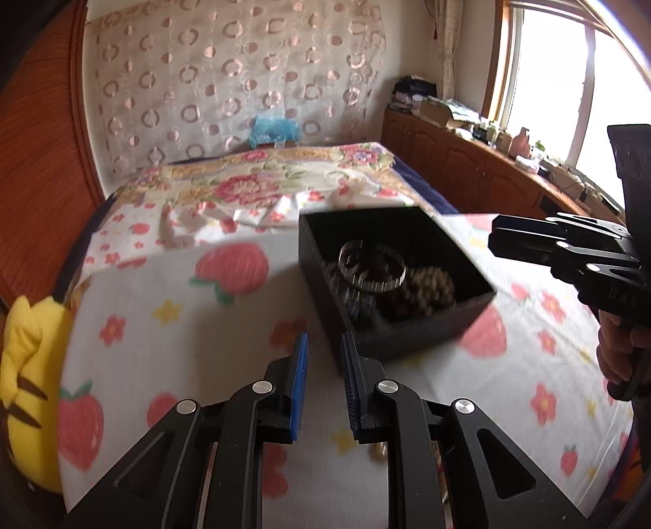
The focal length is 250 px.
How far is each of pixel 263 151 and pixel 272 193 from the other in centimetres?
45.2

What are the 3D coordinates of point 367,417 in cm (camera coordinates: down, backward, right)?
(4.3, -6.7, 1.3)

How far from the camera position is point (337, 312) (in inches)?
5.80

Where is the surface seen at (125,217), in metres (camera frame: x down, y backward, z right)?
(-0.212, -0.665, -0.710)

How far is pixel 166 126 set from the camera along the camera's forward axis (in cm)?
132.5

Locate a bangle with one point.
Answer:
(372, 267)

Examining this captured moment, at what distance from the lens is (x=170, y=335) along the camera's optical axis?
17.7cm

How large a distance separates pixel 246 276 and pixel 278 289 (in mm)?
35

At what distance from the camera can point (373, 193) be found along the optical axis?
0.78 m

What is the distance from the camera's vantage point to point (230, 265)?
238 millimetres

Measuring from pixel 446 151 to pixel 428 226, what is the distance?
1566 millimetres

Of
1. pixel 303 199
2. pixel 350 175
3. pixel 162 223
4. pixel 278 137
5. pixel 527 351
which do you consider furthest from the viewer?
pixel 278 137

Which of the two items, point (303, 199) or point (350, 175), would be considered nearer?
point (303, 199)

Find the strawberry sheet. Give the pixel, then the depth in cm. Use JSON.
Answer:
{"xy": [163, 318], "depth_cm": 18.7}

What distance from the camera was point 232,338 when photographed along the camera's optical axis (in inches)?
7.20

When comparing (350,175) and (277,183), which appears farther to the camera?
(350,175)

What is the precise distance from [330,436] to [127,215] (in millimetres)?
960

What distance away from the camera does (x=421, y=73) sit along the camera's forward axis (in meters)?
1.54

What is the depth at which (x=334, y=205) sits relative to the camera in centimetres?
85.3

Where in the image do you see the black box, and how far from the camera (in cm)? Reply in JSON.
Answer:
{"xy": [411, 326], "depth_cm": 13.6}
